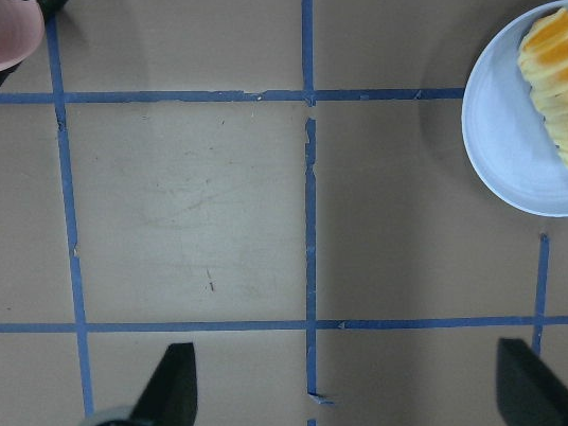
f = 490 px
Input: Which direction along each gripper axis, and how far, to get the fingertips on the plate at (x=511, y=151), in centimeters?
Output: 18.8 cm to the right, 4.6 cm up and 33.0 cm forward.
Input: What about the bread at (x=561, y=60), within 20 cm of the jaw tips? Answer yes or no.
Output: No.
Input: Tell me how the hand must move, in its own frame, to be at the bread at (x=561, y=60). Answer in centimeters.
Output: 20.9 cm to the right, 12.7 cm up and 28.4 cm forward.
